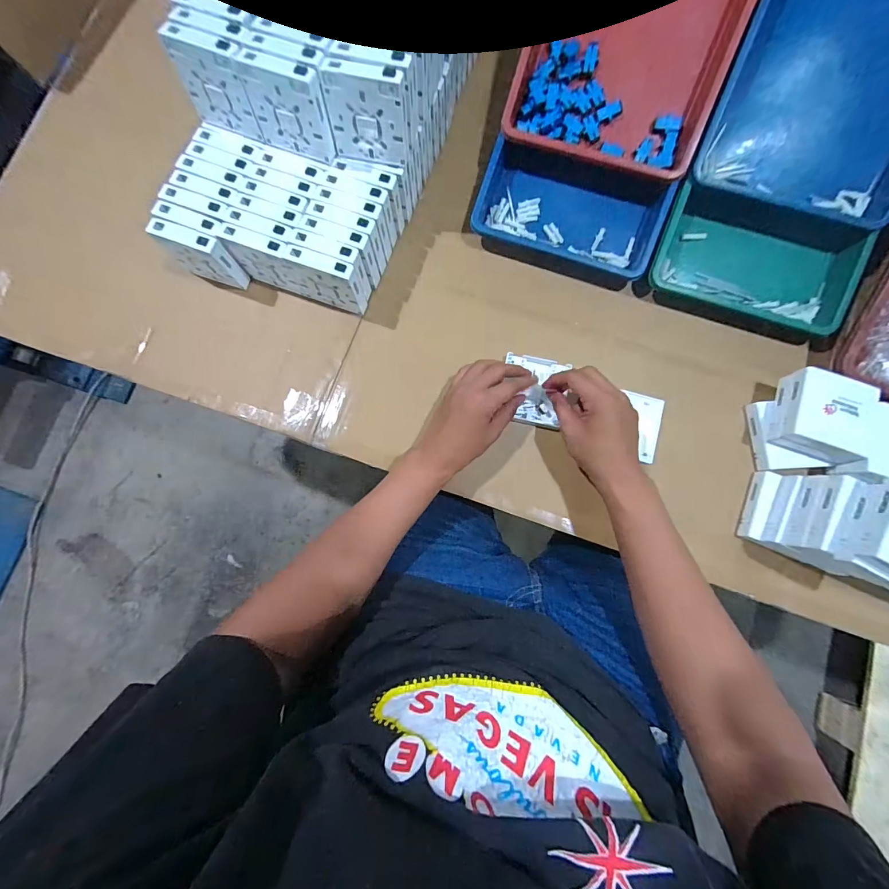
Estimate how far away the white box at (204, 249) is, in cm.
51.0
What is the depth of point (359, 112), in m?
0.418
